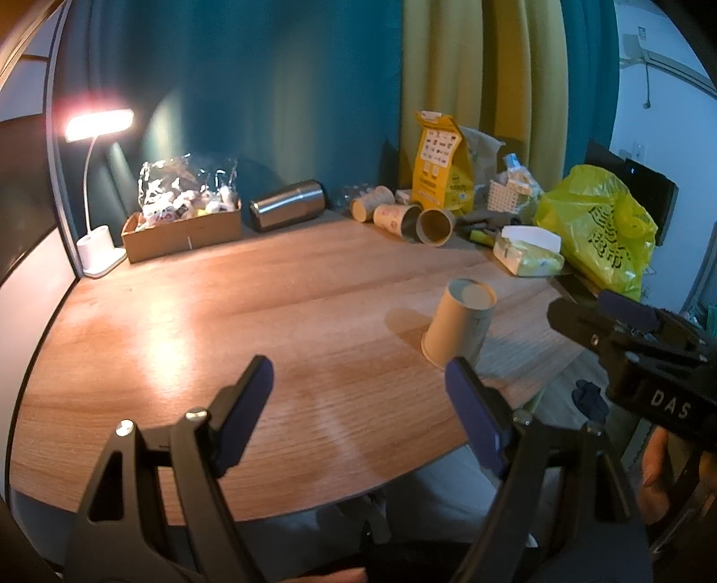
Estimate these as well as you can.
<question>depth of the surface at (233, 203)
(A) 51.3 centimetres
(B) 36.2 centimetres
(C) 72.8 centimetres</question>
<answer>(A)</answer>
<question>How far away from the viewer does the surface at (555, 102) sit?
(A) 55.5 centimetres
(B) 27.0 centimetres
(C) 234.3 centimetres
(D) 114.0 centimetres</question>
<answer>(A)</answer>
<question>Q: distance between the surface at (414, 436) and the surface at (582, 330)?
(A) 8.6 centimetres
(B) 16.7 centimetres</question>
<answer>(B)</answer>
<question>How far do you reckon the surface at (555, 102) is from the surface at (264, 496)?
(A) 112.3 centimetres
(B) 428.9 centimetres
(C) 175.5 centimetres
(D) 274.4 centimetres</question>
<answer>(A)</answer>
